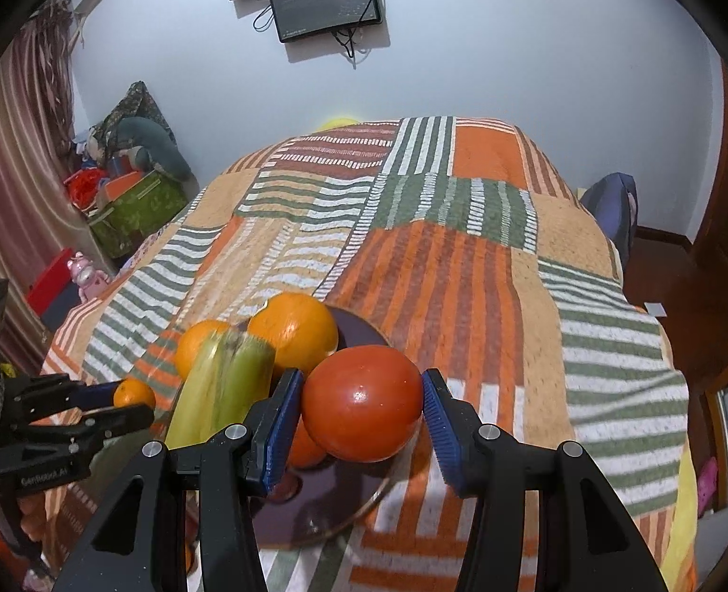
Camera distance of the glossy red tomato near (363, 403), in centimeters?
9.5 centimeters.

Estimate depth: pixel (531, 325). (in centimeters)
19.8 centimeters.

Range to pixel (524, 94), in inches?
32.8 inches.

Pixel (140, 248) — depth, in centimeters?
85.5 centimeters.

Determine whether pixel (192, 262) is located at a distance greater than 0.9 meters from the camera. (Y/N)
N.

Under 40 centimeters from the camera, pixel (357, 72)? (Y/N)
N.

